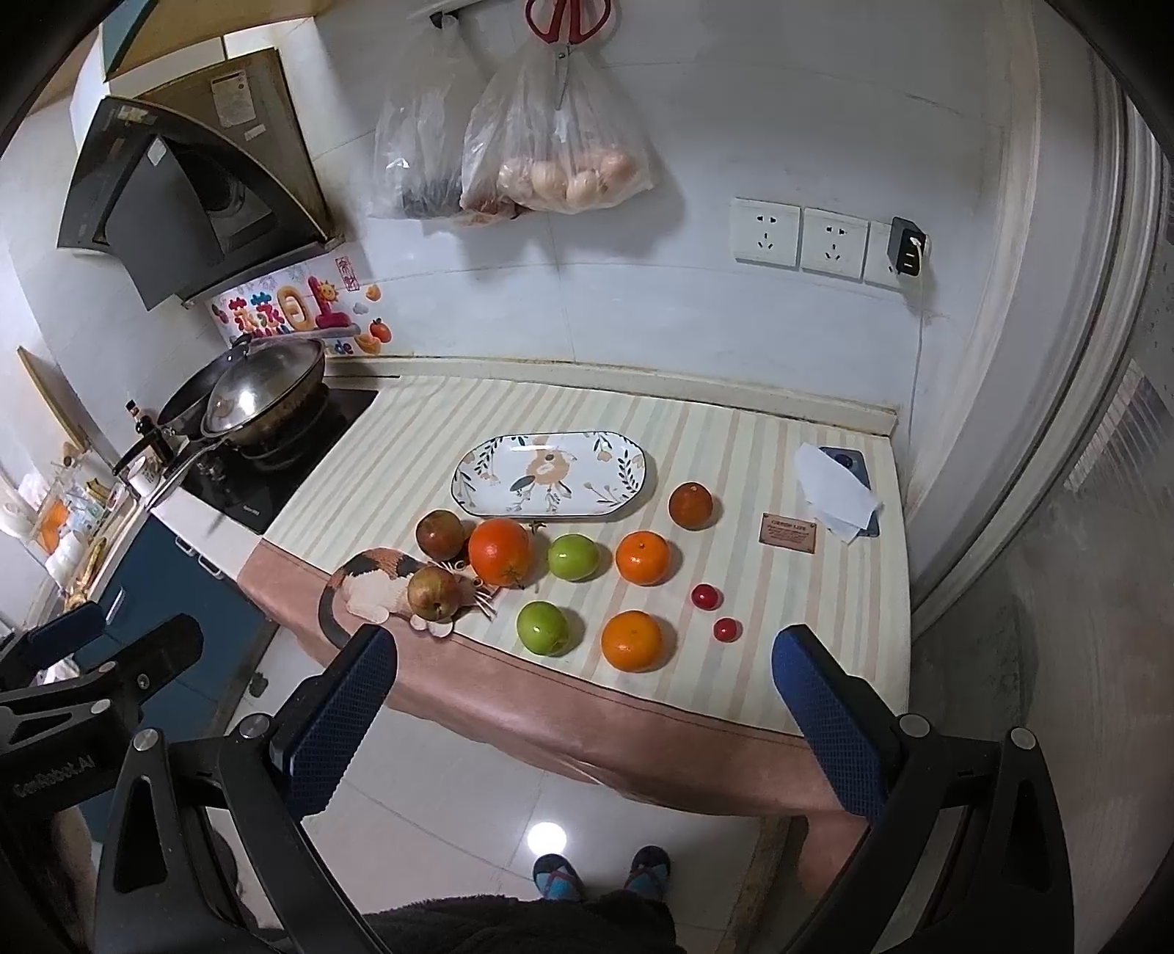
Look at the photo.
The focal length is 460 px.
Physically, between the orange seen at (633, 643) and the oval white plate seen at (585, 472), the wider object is the oval white plate.
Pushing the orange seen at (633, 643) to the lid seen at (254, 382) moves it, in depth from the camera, farther
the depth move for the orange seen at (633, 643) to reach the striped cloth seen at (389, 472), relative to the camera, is farther
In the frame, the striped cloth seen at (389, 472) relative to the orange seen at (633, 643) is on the left.
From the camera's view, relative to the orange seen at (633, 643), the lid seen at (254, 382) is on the left.
